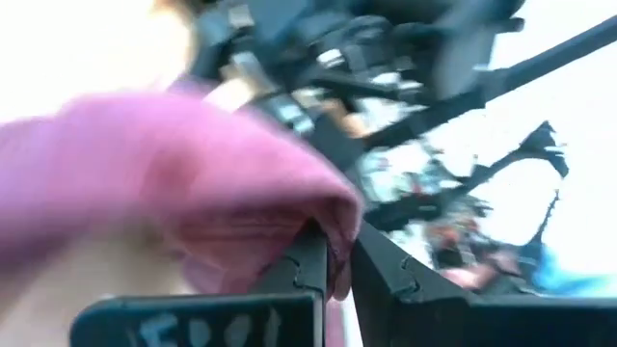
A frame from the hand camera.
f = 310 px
<question>How far does the camera sit from the surface at 109,82? Tell me briefly.</question>
<answer>Its depth is about 23.4 cm.</answer>
<question>From the camera, how far is the surface at 262,308? Tell me briefly.</question>
<answer>3.5 cm.</answer>
<question>For this photo, is the surface at 106,50 or the surface at 429,280 closer to the camera? Tell me briefly.</question>
<answer>It looks like the surface at 429,280 is nearer.</answer>
